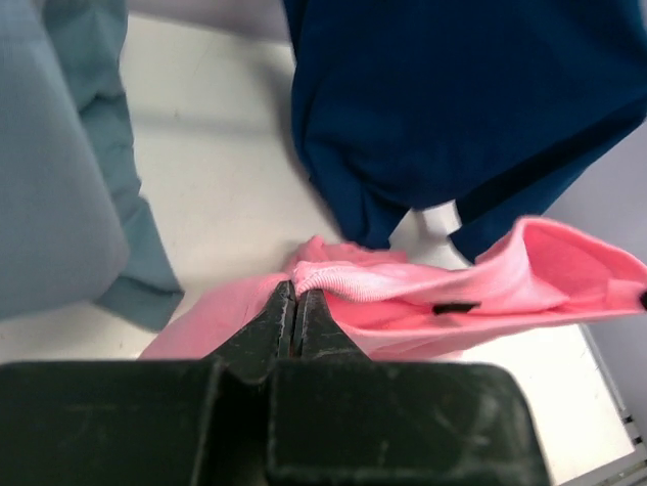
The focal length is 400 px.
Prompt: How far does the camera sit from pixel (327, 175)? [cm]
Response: about 51.7 cm

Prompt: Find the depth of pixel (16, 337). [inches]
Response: about 13.5 in

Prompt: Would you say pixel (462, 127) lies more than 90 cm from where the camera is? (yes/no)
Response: no

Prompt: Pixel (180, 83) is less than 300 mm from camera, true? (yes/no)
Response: no

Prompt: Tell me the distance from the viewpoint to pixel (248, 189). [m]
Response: about 0.505 m

